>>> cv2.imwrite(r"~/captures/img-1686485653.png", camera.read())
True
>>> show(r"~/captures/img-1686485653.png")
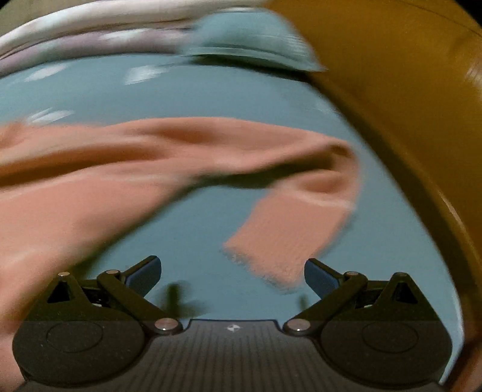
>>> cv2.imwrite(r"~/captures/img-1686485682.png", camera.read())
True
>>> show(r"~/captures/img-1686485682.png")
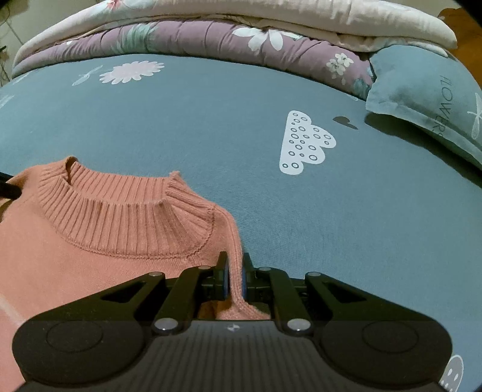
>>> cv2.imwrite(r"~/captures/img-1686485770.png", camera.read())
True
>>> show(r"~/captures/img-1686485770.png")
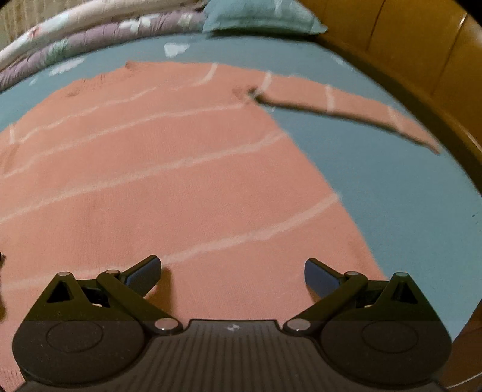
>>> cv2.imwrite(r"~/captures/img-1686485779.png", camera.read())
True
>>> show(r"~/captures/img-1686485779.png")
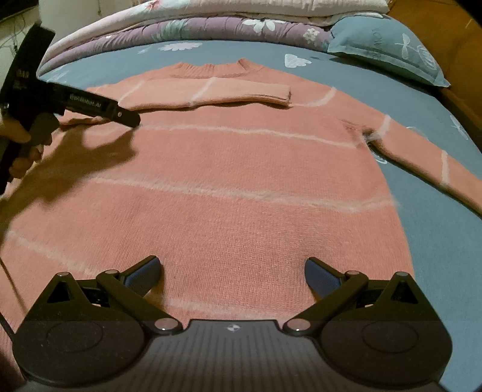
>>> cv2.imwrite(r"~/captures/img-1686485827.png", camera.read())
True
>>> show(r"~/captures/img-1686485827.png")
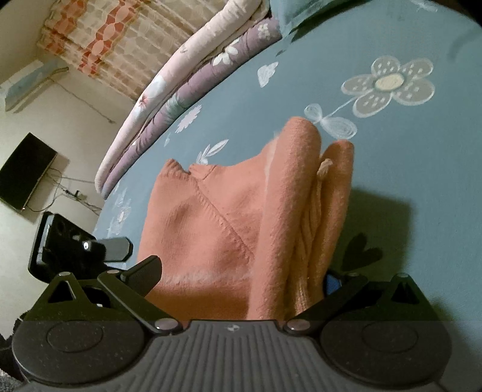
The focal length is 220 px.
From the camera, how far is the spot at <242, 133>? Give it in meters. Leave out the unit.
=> 0.436
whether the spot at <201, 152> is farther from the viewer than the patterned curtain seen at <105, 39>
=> No
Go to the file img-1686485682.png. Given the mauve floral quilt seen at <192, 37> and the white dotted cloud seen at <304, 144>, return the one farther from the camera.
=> mauve floral quilt
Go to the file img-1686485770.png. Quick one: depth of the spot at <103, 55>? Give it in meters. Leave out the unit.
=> 0.482
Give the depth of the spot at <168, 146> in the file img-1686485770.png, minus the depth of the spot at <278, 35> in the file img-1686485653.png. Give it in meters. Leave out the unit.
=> -0.338
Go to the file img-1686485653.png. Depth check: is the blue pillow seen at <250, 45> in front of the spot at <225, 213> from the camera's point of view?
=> No
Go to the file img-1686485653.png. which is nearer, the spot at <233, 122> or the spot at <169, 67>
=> spot at <233, 122>
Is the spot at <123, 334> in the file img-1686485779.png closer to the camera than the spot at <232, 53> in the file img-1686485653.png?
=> Yes
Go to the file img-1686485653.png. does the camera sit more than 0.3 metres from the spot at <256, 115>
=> Yes
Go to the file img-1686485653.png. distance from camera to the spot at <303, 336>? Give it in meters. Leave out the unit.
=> 0.052
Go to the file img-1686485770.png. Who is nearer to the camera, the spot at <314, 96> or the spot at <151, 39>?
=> spot at <314, 96>
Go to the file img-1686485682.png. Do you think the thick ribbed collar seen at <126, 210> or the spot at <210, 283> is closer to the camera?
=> spot at <210, 283>
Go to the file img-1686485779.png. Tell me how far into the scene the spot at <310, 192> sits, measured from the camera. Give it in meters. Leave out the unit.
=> 0.177
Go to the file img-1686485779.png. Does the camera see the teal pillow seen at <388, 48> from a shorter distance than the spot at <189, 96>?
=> No
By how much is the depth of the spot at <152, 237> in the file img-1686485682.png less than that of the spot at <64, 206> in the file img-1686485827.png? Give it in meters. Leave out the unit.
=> 1.567
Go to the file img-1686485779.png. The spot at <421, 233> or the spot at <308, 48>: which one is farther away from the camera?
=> spot at <308, 48>
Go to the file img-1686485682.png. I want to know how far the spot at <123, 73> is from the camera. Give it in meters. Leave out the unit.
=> 0.377
